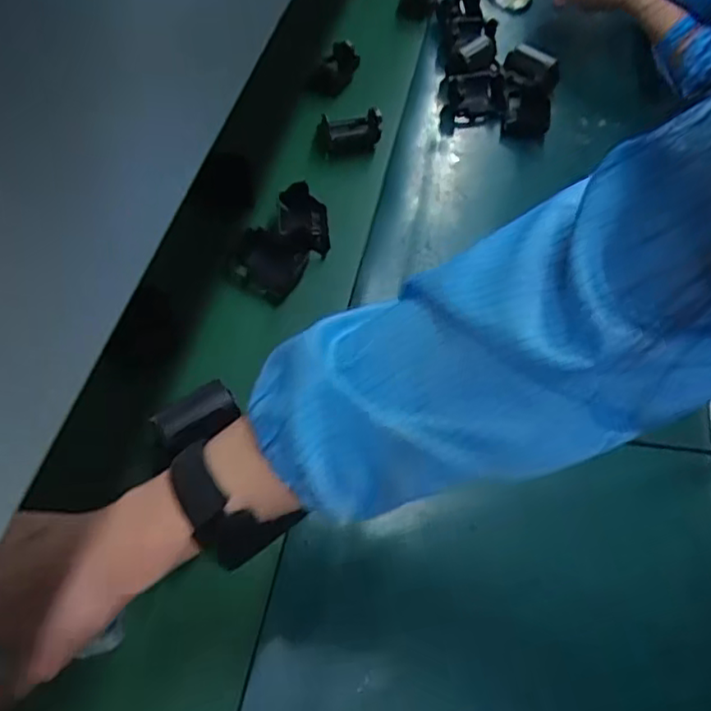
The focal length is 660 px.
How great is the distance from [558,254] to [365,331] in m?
0.10

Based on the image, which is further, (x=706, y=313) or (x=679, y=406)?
(x=679, y=406)

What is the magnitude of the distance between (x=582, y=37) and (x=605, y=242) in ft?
2.47

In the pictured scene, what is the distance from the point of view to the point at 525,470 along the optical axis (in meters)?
0.33

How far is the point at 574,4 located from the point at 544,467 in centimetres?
78.2

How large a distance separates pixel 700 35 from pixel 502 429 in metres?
0.76

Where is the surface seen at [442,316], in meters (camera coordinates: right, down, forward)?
(0.042, -0.019, 0.318)

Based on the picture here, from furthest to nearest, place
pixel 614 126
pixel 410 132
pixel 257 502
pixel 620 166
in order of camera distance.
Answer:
1. pixel 614 126
2. pixel 410 132
3. pixel 257 502
4. pixel 620 166

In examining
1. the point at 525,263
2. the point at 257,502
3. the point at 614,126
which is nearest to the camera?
the point at 525,263

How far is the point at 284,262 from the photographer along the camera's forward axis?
2.093 ft

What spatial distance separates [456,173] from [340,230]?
173mm

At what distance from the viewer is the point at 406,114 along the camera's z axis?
0.82 meters

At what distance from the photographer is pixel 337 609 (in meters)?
0.46

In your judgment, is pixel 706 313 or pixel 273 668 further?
pixel 273 668

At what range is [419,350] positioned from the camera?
32.3 cm

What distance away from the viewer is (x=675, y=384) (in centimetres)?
30.2

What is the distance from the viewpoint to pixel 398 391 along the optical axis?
1.066 feet

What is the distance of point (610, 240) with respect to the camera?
279 millimetres

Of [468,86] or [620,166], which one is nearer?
[620,166]

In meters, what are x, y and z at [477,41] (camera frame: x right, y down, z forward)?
(0.161, -0.415, 0.867)

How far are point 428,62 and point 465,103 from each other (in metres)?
0.12

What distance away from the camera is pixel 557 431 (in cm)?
31.8

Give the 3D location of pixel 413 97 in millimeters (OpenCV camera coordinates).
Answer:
(74, -329, 837)
